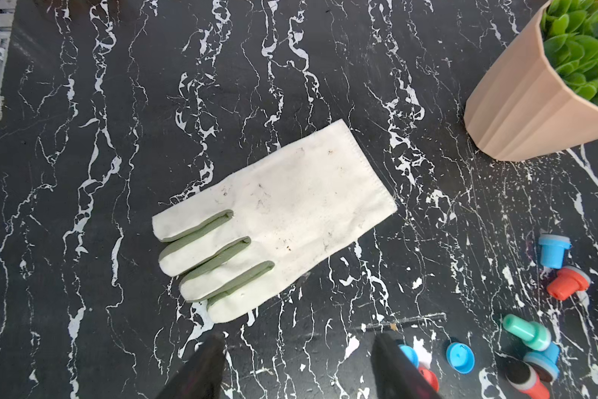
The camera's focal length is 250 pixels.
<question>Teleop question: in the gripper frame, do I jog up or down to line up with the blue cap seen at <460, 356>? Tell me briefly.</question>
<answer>It's down.</answer>
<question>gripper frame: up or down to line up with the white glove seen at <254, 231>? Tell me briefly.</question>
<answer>It's down.</answer>
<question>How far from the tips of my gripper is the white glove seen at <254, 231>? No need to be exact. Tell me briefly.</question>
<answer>That's about 19 centimeters.</answer>
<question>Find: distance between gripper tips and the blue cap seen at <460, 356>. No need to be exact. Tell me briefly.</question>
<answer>About 26 centimeters straight-line.</answer>
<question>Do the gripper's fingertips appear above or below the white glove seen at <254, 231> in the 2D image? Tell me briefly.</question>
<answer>The gripper's fingertips appear below the white glove seen at <254, 231> in the 2D image.</answer>
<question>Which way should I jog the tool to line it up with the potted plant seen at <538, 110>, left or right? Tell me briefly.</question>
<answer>Easy: right.</answer>
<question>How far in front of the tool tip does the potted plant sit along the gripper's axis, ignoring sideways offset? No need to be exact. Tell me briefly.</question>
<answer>19 centimeters in the pointing direction.</answer>
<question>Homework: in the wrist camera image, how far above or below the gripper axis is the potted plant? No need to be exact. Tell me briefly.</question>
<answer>The potted plant is 5 centimeters up.</answer>
